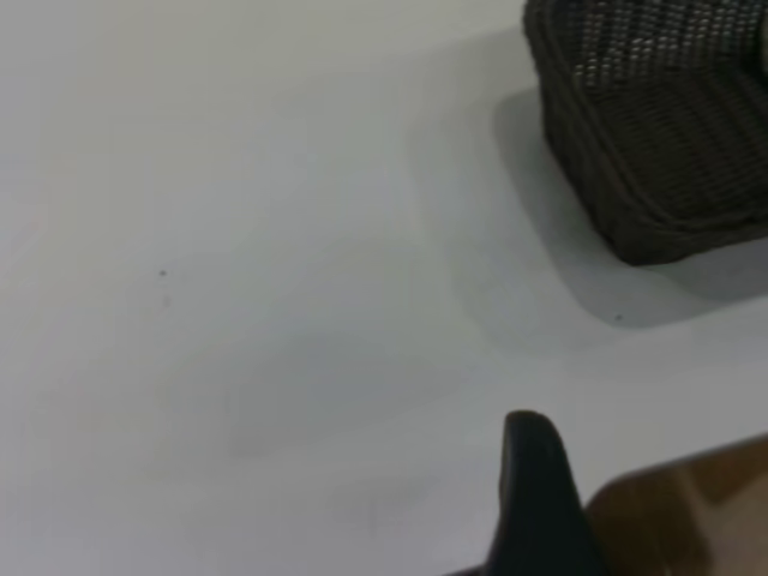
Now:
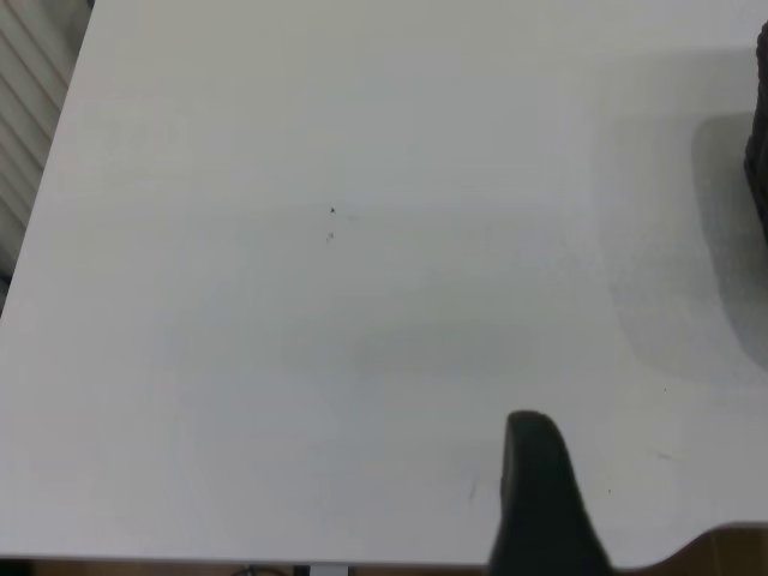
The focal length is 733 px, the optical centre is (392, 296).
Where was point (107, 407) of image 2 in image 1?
out of view
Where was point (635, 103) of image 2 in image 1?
[431, 101]
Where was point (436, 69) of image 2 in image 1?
[230, 108]
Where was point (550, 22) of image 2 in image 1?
[331, 39]
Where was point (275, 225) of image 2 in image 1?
[100, 307]
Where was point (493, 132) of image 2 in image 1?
[304, 159]
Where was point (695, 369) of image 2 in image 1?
[547, 340]
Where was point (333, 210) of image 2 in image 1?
[158, 276]
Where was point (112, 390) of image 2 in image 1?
out of view
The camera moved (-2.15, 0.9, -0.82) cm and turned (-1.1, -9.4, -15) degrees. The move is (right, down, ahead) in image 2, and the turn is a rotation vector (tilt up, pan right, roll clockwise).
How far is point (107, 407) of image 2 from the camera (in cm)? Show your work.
Match in image 1: out of view, so can't triangulate
Depth by eye ≈ 45.2 cm
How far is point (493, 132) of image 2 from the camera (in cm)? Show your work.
Match in image 1: (304, 159)
Lens distortion: small
Corrected for the turn = (304, 159) rotated by (1.1, 9.4, 15) degrees = (464, 142)
Disparity in x = 464 − 493 = -29 px
Pixels from centre = 464 − 392 = 72 px
Depth = (focal length × move right − pixels from centre × move ahead) / disparity = (733 × (-2.15) − 72 × (-0.82)) / (-29) = (-1575.95 − (-59.04)) / (-29) = -1516.91 / (-29) = 52.3 cm
